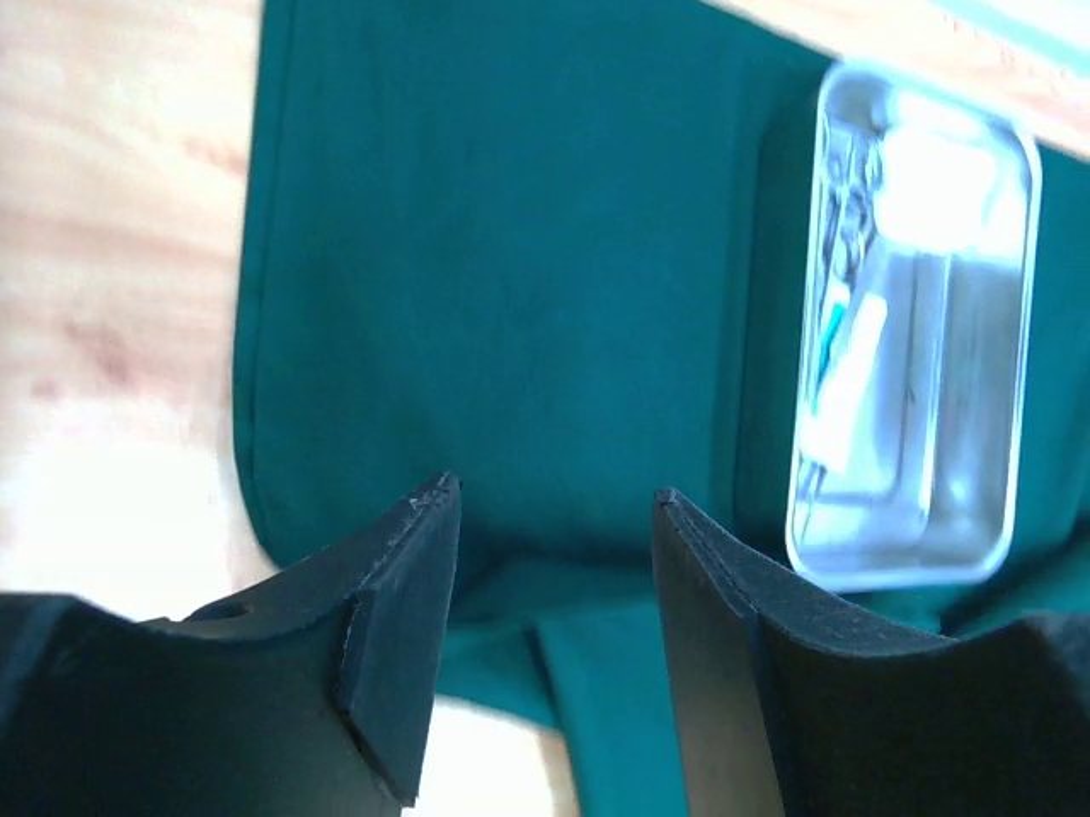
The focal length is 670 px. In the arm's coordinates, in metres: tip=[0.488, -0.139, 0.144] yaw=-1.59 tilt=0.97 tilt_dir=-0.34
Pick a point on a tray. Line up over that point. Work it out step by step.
Tray: pixel (1007, 392)
Where the gripper would land: (422, 467)
Error right in the picture ≈ 0.309 m
Error up in the picture ≈ 0.041 m
Picture right, in the arm's axes = (cos(yaw), sin(yaw)) = (cos(-1.59), sin(-1.59)) = (-0.019, -1.000)
Picture up, in the arm's axes = (-sin(yaw), cos(yaw)) = (1.000, -0.019)
Move = error right · picture right + error up · picture up = 0.309 · (-0.019, -1.000) + 0.041 · (1.000, -0.019) = (0.035, -0.310) m
Target = tip + move = (0.488, -0.139) + (0.035, -0.310) = (0.523, -0.449) m
Distance to move = √(0.035² + (-0.310)²) = 0.312 m
Already lined up (within 0.02 m)? 0.312 ≥ 0.02, so no
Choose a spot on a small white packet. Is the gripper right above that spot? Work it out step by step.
Small white packet: pixel (847, 377)
Where the gripper would land: (422, 467)
Error right in the picture ≈ 0.213 m
Error up in the picture ≈ 0.046 m
Picture right, in the arm's axes = (cos(yaw), sin(yaw)) = (cos(-1.59), sin(-1.59)) = (-0.019, -1.000)
Picture up, in the arm's axes = (-sin(yaw), cos(yaw)) = (1.000, -0.019)
Move = error right · picture right + error up · picture up = 0.213 · (-0.019, -1.000) + 0.046 · (1.000, -0.019) = (0.042, -0.214) m
Target = tip + move = (0.488, -0.139) + (0.042, -0.214) = (0.530, -0.353) m
Distance to move = √(0.042² + (-0.214)²) = 0.218 m
Lined up (within 0.02 m)? 0.218 ≥ 0.02, so no
